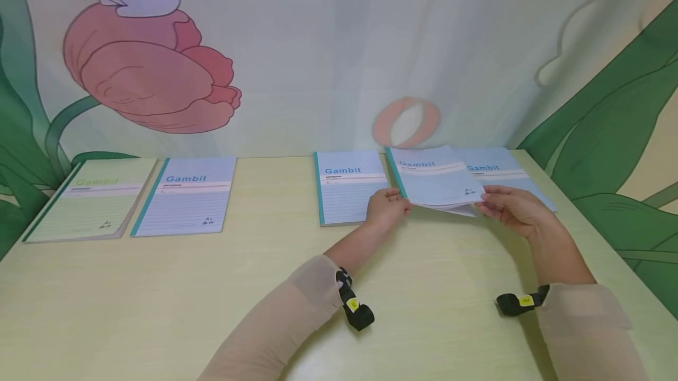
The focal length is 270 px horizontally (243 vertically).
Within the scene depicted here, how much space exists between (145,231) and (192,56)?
12.60 inches

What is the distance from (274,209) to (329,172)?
139 millimetres

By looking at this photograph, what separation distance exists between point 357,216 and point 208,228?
0.262m

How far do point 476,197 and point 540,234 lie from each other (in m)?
0.108

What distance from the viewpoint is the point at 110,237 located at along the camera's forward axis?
0.450 metres

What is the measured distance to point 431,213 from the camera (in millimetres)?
521

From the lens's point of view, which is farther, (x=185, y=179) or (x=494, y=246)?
(x=185, y=179)

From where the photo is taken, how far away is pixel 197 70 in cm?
43.0

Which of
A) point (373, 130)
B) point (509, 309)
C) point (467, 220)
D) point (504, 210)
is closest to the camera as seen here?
point (509, 309)

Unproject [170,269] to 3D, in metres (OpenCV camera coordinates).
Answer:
(-0.262, 0.136, 0.427)

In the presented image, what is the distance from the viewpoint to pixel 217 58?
418 millimetres

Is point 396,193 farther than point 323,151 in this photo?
No

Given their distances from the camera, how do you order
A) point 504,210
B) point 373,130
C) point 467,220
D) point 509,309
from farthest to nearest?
point 373,130 → point 467,220 → point 504,210 → point 509,309

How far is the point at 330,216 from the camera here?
19.32 inches

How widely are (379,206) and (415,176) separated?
0.520 feet

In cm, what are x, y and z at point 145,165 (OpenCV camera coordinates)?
(-39.9, -5.9, 56.5)

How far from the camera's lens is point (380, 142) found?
0.602 m

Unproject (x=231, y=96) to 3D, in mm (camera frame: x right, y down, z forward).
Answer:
(-187, -182, 476)

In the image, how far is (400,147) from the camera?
0.618 m

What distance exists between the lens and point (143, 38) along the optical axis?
38.2 centimetres

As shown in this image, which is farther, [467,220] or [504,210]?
[467,220]

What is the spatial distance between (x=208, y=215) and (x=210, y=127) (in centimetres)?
18.8

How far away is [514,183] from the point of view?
57.2 cm
